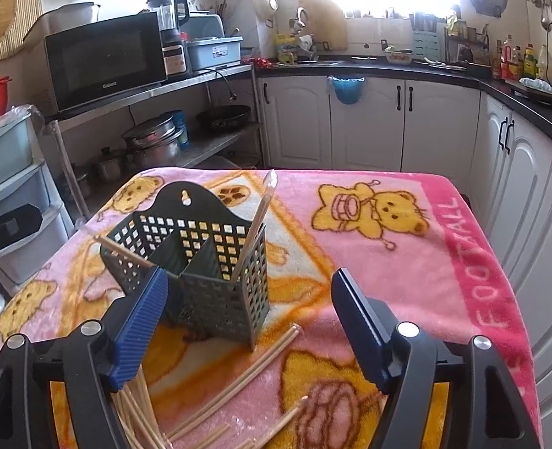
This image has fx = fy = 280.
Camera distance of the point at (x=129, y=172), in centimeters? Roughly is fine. 108 centimeters
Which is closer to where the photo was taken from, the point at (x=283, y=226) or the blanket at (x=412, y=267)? the blanket at (x=412, y=267)
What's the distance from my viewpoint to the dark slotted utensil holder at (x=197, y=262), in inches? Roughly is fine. 11 inches
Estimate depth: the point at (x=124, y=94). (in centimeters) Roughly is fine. 81 centimeters
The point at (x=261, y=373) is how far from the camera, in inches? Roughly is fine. 10 inches
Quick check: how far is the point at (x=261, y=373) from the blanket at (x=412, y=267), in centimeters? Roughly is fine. 25 centimeters
